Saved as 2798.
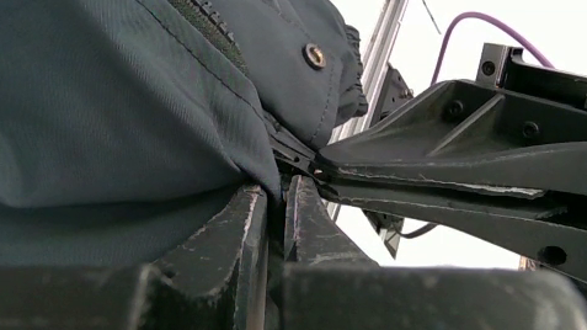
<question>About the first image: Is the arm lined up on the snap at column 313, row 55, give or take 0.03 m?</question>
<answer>yes</answer>
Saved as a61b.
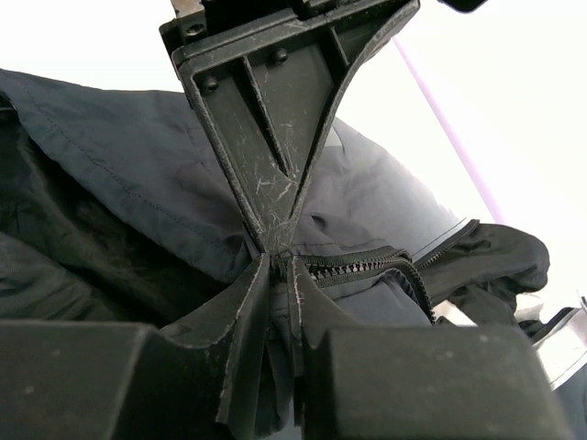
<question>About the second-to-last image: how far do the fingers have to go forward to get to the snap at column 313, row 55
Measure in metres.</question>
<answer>In the gripper's forward direction, the gap from the tips to the snap at column 313, row 55 measures 0.048 m.</answer>
